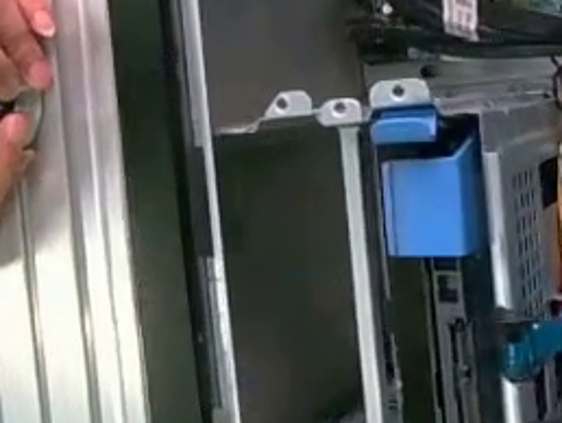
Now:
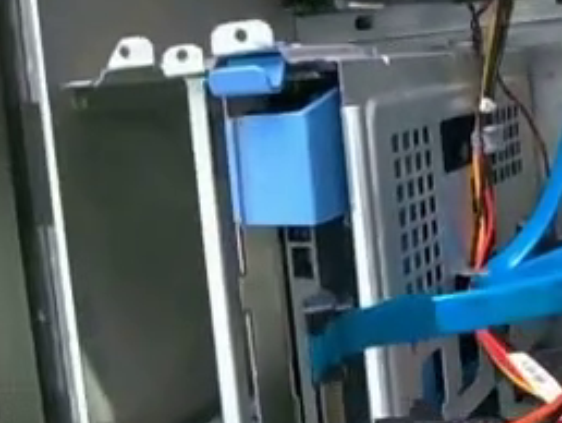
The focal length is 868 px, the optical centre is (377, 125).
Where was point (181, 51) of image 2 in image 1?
[339, 104]
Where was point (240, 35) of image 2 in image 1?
[398, 91]
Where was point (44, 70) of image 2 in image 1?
[208, 118]
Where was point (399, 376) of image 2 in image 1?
[522, 388]
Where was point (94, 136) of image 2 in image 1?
[237, 177]
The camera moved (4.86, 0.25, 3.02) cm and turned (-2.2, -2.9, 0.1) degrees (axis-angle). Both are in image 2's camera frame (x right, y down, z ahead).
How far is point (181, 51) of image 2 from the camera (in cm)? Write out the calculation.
In image 1: (339, 104)
Lens distortion: small
With the camera's turn undone = (339, 104) rotated by (2.2, 2.9, -0.1) degrees = (383, 71)
Disparity in x = 383 − 181 = 202 px
Pixels from centre = 383 − 377 = 6 px
Depth = (focal length × move right − pixels from centre × move ahead) ÷ disparity = (868 × 4.86 − 6 × 3.02) ÷ 202 = (4218.48 − 18.12) ÷ 202 = 4200.36 ÷ 202 = 20.8 cm
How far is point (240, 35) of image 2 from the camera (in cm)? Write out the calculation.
In image 1: (398, 91)
Lens distortion: small
With the camera's turn undone = (398, 91) rotated by (2.2, 2.9, -0.1) degrees = (442, 57)
Disparity in x = 442 − 240 = 202 px
Pixels from centre = 442 − 377 = 65 px
Depth = (focal length × move right − pixels from centre × move ahead) ÷ disparity = (868 × 4.86 − 65 × 3.02) ÷ 202 = (4218.48 − 196.3) ÷ 202 = 4022.18 ÷ 202 = 19.9 cm
